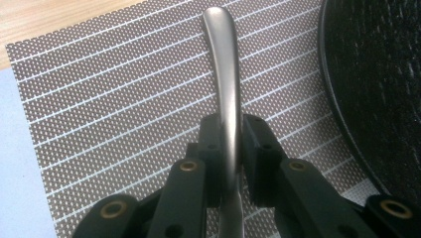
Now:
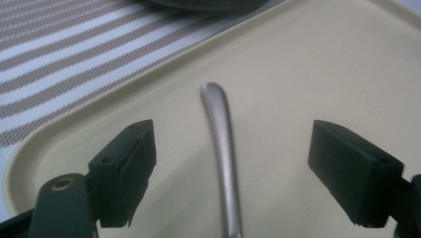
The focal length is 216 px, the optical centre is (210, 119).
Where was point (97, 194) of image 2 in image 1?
on the gripper
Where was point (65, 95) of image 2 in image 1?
out of view
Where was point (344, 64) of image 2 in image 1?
out of view
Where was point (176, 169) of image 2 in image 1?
out of view
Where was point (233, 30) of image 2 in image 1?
out of view
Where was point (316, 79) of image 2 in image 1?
out of view
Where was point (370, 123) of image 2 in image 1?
out of view
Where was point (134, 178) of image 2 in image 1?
on the gripper
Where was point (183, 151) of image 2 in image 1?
out of view
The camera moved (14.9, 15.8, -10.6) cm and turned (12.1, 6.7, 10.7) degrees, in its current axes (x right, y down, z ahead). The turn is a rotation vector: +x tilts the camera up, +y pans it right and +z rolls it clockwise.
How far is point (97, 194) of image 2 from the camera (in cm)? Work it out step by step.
In image 1: it moves with the camera, so can't triangulate
Estimated depth ≈ 6.3 cm
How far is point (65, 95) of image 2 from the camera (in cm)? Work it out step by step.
In image 1: out of view, so can't triangulate
Estimated depth ≈ 15.9 cm
